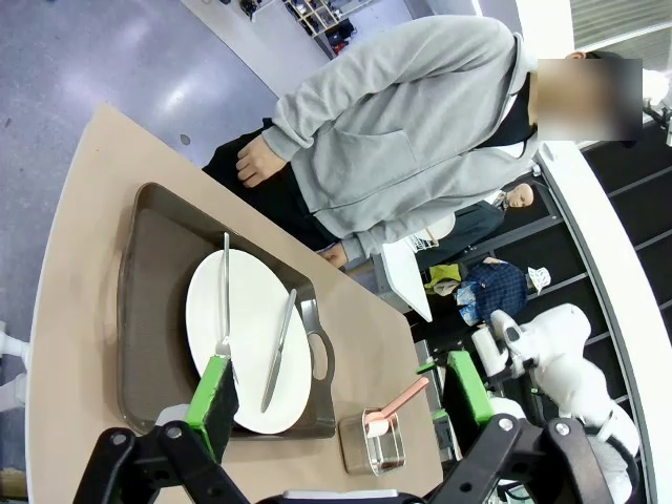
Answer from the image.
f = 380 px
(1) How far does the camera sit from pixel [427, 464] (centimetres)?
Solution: It's about 98.0 centimetres away.
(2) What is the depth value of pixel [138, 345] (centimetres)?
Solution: That's 34.9 centimetres.
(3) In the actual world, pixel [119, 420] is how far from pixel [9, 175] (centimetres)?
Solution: Straight line: 113.1 centimetres.
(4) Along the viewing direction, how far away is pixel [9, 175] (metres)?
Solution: The depth is 0.895 metres.
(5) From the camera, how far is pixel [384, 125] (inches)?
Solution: Depth: 26.8 inches.
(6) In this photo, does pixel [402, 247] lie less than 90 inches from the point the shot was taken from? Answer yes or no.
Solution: Yes.
